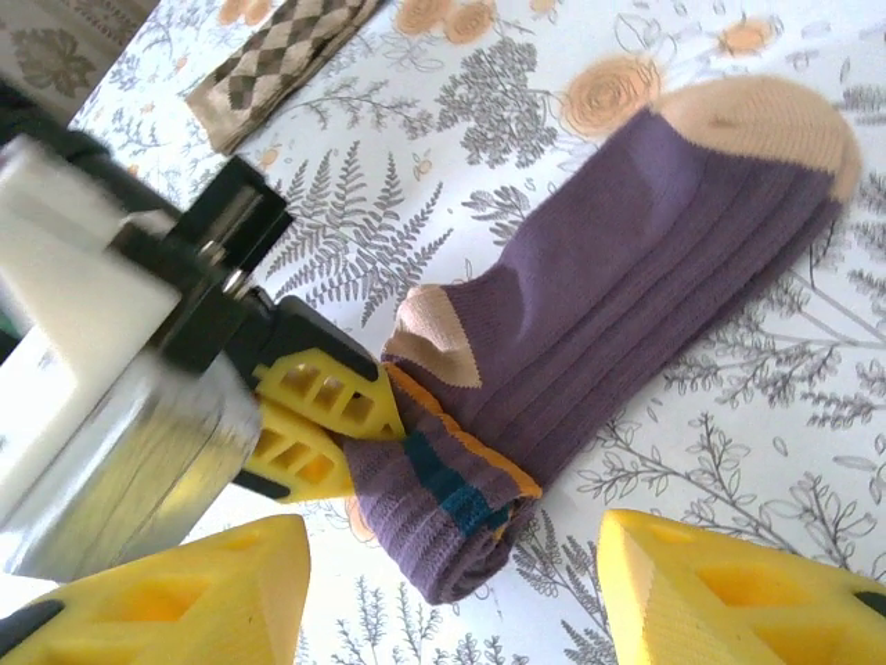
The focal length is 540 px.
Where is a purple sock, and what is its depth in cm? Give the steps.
Position in the image: (623, 304)
Edges: (366, 522), (788, 83)
Apparent span = √((788 - 366)² + (522 - 83)²) = 609 px
Actual span ≈ 20.5 cm
Distance from the camera = focal length · actual span / apparent span = 540 · 20.5 / 609 = 18.2 cm
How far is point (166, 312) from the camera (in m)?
0.086
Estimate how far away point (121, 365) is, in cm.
8.3
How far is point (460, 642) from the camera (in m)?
0.186
